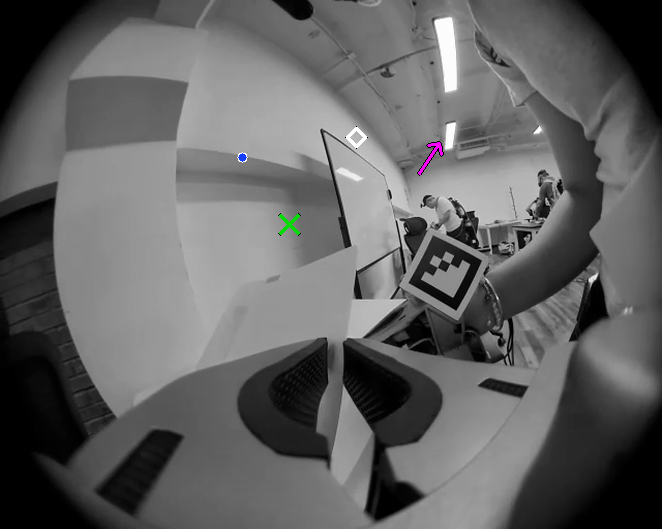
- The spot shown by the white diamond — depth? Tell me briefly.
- That's 1.625 metres.
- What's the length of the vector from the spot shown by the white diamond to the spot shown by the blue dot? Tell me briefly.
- Approximately 1.691 metres.
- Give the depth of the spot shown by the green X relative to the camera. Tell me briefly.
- 0.887 metres.
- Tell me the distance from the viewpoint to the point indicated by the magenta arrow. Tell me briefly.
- Around 2.851 metres.
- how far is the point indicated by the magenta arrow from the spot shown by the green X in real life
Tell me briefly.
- They're about 4.473 metres apart.
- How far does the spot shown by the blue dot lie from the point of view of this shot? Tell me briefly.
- 0.543 metres, roughly.
